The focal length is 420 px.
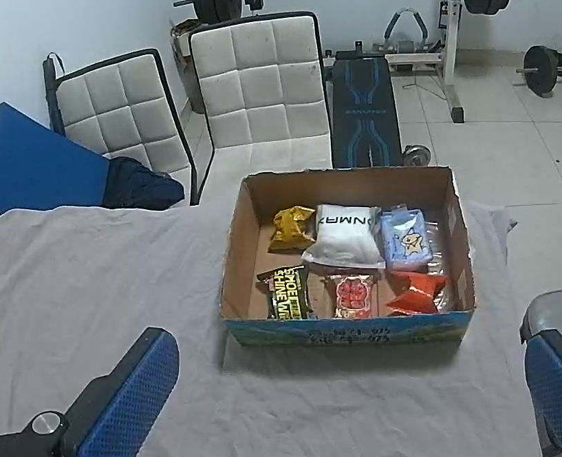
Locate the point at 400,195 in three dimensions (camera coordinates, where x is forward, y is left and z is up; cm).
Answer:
(66.0, -19.0, 5.2)

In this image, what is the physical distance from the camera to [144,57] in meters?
1.107

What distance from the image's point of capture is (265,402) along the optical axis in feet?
1.776

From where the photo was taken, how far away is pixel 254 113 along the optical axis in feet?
4.237

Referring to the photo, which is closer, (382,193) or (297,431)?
(297,431)

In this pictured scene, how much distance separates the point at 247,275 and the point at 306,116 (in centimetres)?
77.5

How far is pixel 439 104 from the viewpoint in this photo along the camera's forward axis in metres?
1.993

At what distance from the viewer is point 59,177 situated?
3.527 ft

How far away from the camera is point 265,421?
52.4 centimetres

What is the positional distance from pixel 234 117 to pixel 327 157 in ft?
1.045

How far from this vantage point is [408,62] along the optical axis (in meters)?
2.108

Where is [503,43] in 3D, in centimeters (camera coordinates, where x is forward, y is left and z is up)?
(201.9, -123.8, 106.8)

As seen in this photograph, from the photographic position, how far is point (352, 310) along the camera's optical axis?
57.9 cm

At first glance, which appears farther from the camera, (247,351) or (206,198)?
(206,198)

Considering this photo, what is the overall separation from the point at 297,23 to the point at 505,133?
1240 mm

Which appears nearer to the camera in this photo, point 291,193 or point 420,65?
point 291,193

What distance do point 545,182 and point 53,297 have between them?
1788 mm

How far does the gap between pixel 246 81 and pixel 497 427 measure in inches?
43.54

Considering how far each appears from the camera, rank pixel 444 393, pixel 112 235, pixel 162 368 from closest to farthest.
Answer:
pixel 162 368 → pixel 444 393 → pixel 112 235

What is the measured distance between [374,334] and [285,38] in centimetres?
90.5

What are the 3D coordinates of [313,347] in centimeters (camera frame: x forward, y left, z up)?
(58.0, -4.2, -16.6)

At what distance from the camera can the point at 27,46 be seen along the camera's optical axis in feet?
3.268

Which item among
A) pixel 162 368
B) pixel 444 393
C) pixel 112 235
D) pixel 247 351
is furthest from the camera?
pixel 112 235
